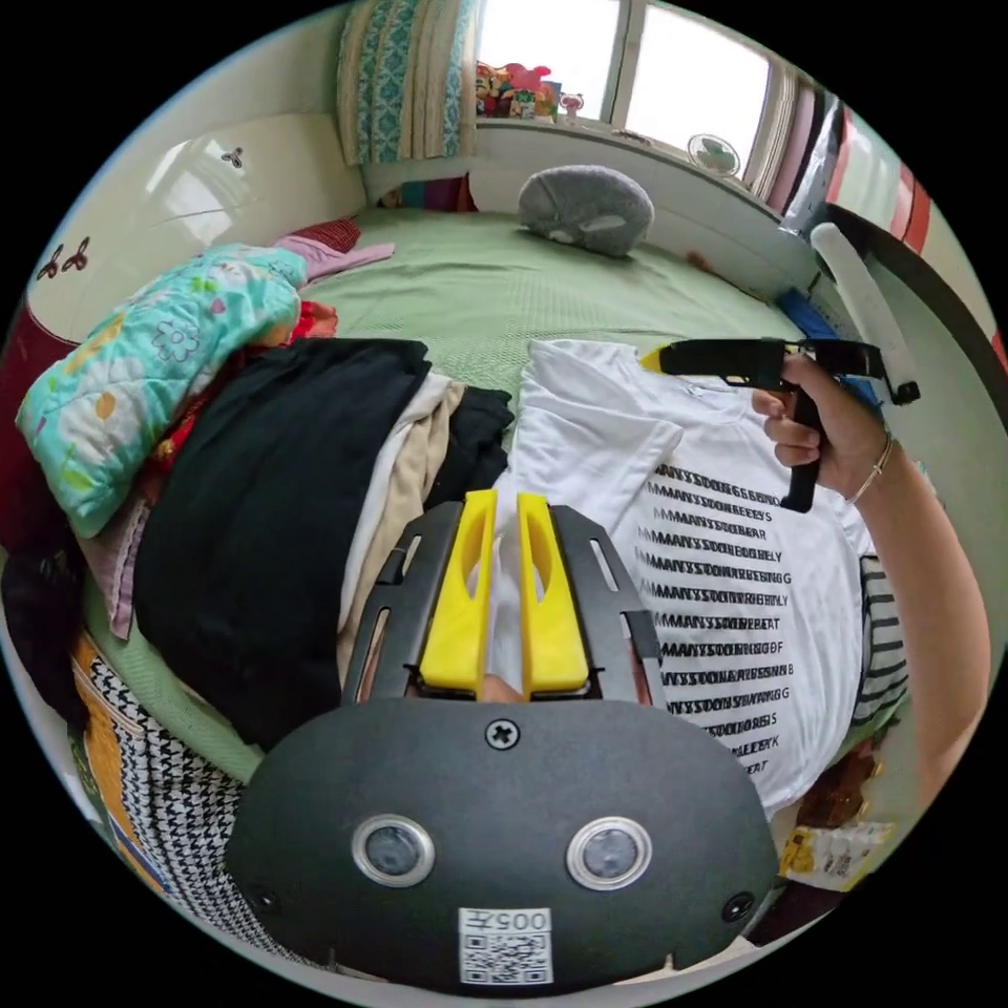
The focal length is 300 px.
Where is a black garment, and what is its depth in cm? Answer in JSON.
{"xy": [474, 460], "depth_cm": 25.8}
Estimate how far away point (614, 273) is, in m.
0.66
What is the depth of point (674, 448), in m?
0.34
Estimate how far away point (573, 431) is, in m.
0.31
